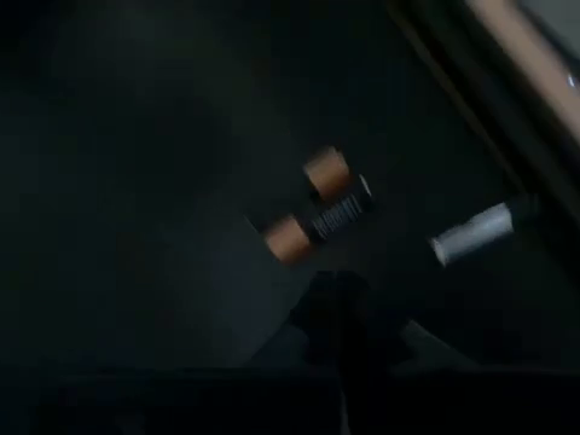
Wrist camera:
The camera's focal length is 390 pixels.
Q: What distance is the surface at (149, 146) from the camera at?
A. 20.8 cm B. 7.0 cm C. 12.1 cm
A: A. 20.8 cm
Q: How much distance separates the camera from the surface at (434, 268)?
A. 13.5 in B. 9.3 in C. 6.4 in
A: C. 6.4 in
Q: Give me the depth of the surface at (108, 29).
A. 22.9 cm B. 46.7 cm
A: A. 22.9 cm
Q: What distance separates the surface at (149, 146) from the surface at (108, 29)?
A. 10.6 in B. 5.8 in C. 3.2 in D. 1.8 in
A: C. 3.2 in
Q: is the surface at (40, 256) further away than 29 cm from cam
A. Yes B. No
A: B. No
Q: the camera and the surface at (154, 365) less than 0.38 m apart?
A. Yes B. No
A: A. Yes
